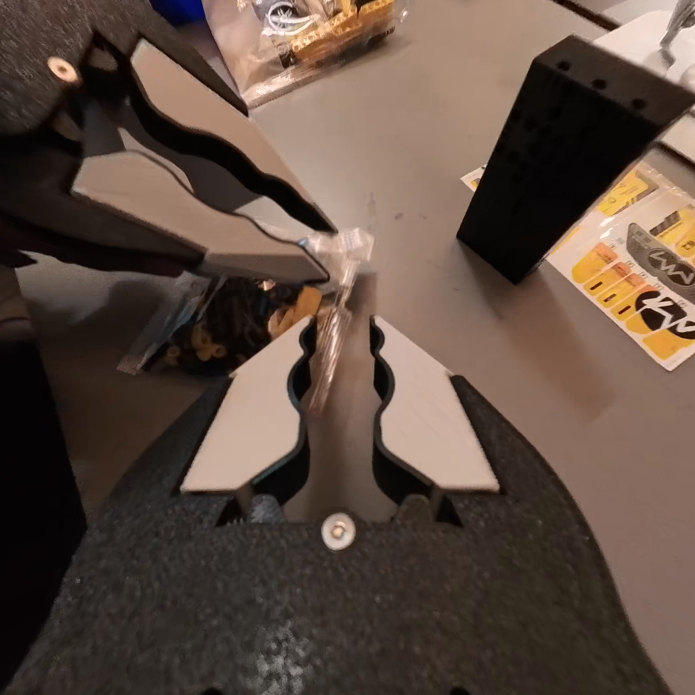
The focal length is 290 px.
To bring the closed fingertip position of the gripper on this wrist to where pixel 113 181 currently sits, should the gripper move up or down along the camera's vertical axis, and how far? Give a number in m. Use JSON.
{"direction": "up", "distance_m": 0.041}

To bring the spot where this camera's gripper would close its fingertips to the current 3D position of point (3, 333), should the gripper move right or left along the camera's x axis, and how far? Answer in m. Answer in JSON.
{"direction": "left", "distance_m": 0.231}

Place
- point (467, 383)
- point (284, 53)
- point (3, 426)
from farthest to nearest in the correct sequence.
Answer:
point (284, 53)
point (3, 426)
point (467, 383)

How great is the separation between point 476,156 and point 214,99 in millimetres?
212

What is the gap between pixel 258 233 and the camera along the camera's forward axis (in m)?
0.128

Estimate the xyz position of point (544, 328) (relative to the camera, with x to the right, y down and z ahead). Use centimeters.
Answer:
(12.8, -1.2, 18.9)

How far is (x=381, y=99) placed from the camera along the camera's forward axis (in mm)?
273

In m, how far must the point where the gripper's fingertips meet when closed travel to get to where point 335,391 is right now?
0.050

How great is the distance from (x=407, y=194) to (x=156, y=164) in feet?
0.594

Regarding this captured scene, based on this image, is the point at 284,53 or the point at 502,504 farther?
the point at 284,53

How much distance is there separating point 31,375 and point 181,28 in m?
0.399

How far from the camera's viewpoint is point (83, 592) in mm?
48

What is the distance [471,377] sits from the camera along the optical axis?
0.180 m

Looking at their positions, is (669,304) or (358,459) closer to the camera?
(358,459)

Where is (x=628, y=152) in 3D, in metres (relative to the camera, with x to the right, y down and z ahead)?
(0.110, -0.076, 0.114)

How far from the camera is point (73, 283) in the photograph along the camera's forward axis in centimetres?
21.4

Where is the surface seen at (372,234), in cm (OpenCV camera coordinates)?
(1.9, -8.6, 22.0)

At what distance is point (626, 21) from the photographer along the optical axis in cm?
30.2

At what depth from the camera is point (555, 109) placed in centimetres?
12.4

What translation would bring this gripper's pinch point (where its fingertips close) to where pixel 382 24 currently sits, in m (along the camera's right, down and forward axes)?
(0.034, -0.305, 0.136)

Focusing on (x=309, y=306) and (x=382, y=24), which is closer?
(x=309, y=306)

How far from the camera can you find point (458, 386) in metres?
0.091

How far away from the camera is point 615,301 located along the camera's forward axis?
19.4 cm

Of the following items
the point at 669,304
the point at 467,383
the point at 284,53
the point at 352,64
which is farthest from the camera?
the point at 352,64

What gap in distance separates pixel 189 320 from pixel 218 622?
0.547 feet

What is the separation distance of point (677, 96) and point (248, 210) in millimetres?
236

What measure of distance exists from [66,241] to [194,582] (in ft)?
0.356
